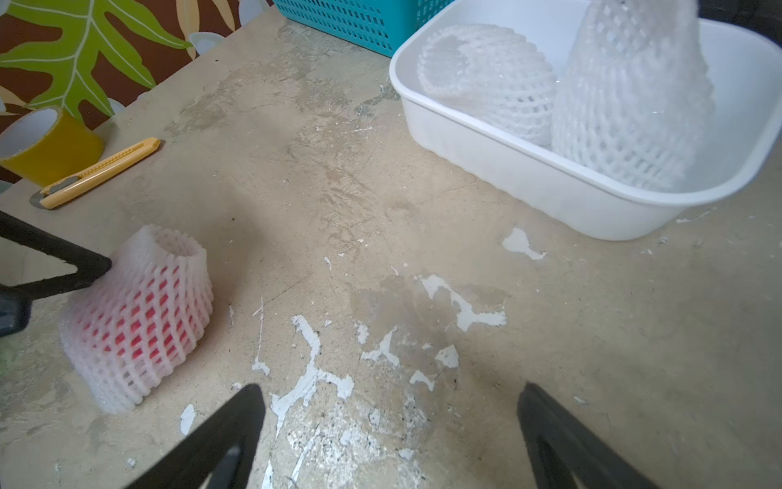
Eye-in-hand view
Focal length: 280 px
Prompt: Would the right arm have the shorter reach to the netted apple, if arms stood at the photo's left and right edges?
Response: No

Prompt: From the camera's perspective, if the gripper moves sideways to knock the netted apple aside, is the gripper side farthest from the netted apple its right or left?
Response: Right

